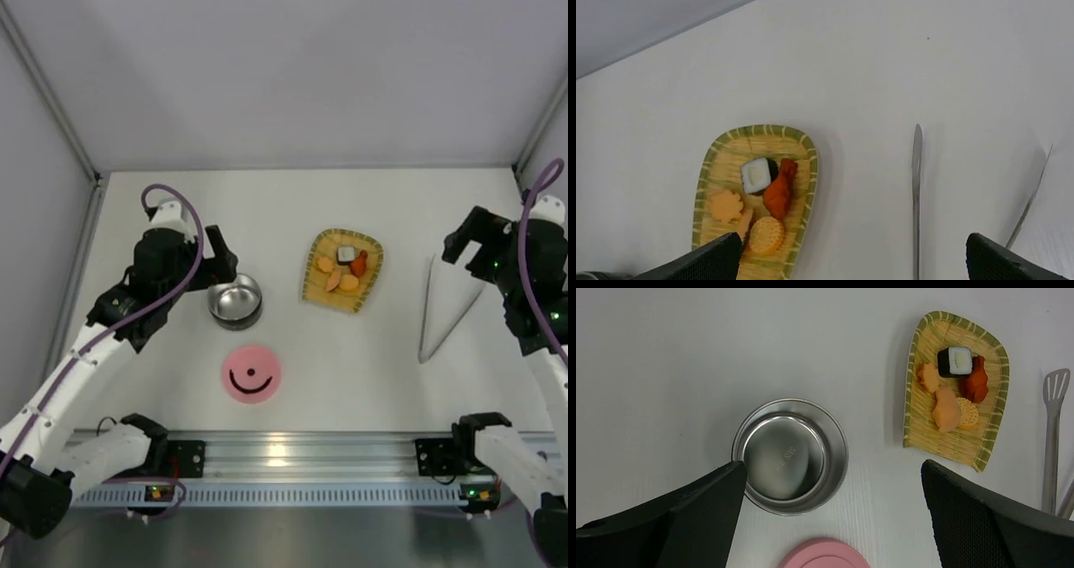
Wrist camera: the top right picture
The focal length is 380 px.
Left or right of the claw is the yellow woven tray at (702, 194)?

Left

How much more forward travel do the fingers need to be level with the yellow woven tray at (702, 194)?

Approx. 222 mm

